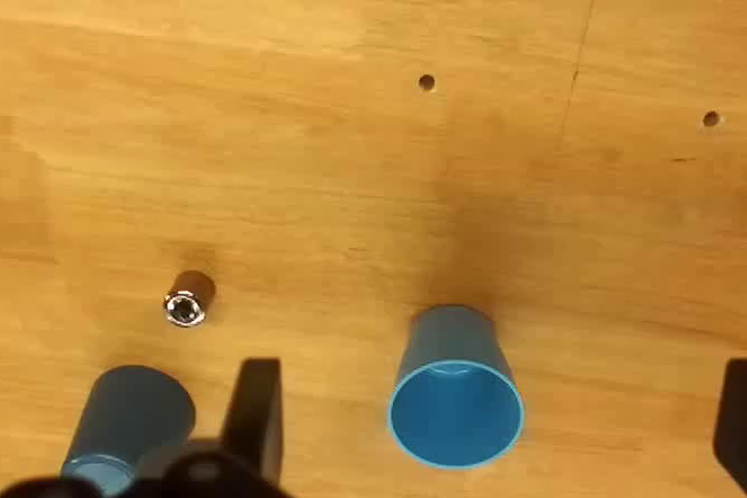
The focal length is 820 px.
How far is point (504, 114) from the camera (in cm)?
45.9
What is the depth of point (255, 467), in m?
0.122
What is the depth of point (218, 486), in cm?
11.0
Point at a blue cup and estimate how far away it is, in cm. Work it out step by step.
Position in the image: (453, 407)
Edges: (440, 467), (484, 315)
Size in the image = sqrt((484 - 440)^2 + (467 - 315)^2) = 158 px
True size ≈ 9.9 cm
Distance from the camera = focal length * true size / size in the image = 820 * 9.9 / 158 = 51.4 cm
